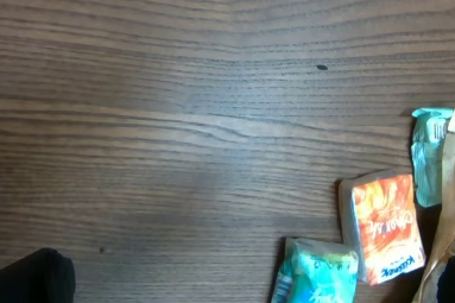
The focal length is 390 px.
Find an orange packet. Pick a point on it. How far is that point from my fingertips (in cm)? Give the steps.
Where the fingertips would meet: pixel (249, 273), depth ≈ 9.5 cm
Orange packet: pixel (377, 207), depth ≈ 27.6 cm
Forward = object depth − fingertip depth = 27.6 − 9.5 = 18.1 cm
Right of the fingertips ≈ 8.9 cm
Down from the fingertips ≈ 1.7 cm
Distance = √(forward² + right² + down²) = √(18.1² + 8.9² + 1.7²) = 20.2 cm
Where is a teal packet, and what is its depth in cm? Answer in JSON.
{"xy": [316, 279], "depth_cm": 25.7}
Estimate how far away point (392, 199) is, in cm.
28.0
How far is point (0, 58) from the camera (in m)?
0.243
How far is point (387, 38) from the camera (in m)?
0.306
